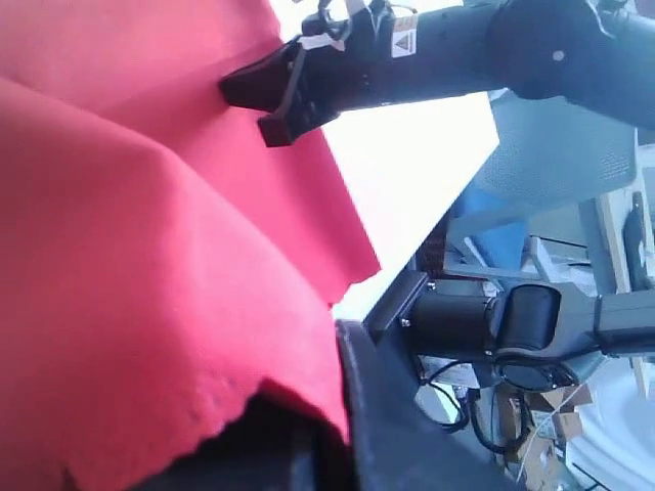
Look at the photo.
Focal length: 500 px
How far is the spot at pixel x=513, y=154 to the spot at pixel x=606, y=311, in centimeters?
Looks like 76.8 cm.

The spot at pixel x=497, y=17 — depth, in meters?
Its depth is about 0.296 m.

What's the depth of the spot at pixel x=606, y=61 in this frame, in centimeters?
Approximately 28.0 cm.

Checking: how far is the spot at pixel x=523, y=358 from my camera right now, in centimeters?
Around 46.3 cm.

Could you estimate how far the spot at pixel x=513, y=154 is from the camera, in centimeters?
Approximately 115.2 cm.

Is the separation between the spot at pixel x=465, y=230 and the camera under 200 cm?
yes

